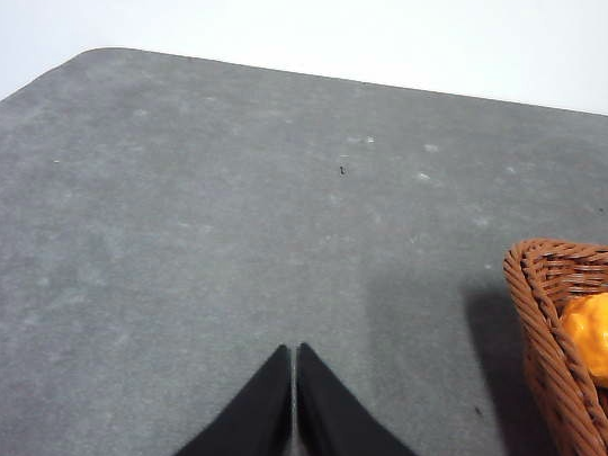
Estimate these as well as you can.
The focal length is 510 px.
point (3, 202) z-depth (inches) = 14.7
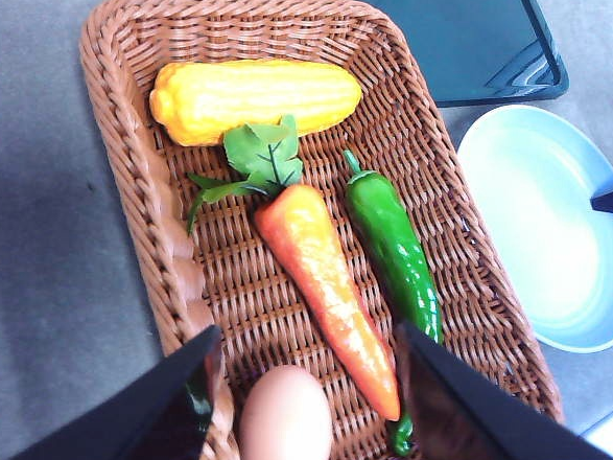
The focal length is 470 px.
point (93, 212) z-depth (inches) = 10.3
